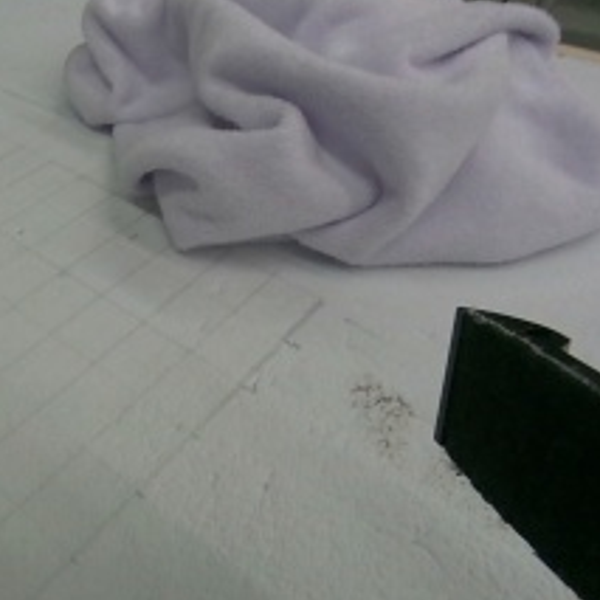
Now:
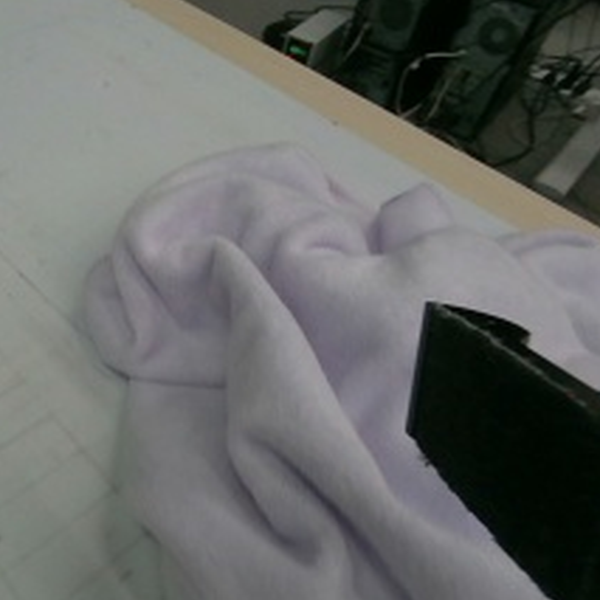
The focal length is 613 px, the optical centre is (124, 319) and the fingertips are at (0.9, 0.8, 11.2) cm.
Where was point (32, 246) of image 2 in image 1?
[13, 75]
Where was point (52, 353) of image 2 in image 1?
[44, 129]
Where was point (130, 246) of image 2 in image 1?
[97, 13]
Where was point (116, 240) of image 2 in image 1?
[85, 15]
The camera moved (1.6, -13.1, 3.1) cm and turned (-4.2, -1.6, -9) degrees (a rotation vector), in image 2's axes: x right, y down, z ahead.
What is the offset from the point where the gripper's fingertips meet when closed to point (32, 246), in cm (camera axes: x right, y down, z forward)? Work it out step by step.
In image 1: (13, 75)
Lens distortion: small
Corrected for the turn = (13, 75) rotated by (4.2, 1.6, 9) degrees = (71, 9)
Parallax in y = 9 - 246 = -237 px
Pixels from centre = 9 - 319 = -310 px
Depth = (focal length * move down - pixels from centre * move ahead) / parallax = (613 * (-13.1) - (-310) * 3.1) / (-237) = (-8030.3 - (-961)) / (-237) = -7069.3 / (-237) = 29.8 cm
Right of the camera = (x - centre x) * depth / focal length = (32 - 124) * 29.8 / 613 = -4.5 cm
Down from the camera = (y - centre y) * depth / focal length = (246 - 319) * 29.8 / 613 = -3.5 cm
Offset = (right, down, depth) - fingertips = (-4.5, -3.5, 29.8) - (0.9, 0.8, 11.2) = (-5.4, -4.3, 18.6) cm
If I closed now, would that point be between the fingertips? no
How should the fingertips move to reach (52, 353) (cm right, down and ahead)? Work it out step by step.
In image 1: (44, 129)
Lens distortion: small
Corrected for the turn = (44, 129) rotated by (4.2, 1.6, 9) degrees = (94, 70)
Parallax in y = 70 - 353 = -283 px
Pixels from centre = 70 - 319 = -249 px
Depth = (focal length * move down - pixels from centre * move ahead) / parallax = (613 * (-13.1) - (-249) * 3.1) / (-283) = (-8030.3 - (-771.9)) / (-283) = -7258.4 / (-283) = 25.6 cm
Right of the camera = (x - centre x) * depth / focal length = (52 - 124) * 25.6 / 613 = -3.0 cm
Down from the camera = (y - centre y) * depth / focal length = (353 - 319) * 25.6 / 613 = 1.4 cm
Offset = (right, down, depth) - fingertips = (-3.0, 1.4, 25.6) - (0.9, 0.8, 11.2) = (-3.9, 0.6, 14.4) cm
If I closed now, would that point be between the fingertips? no
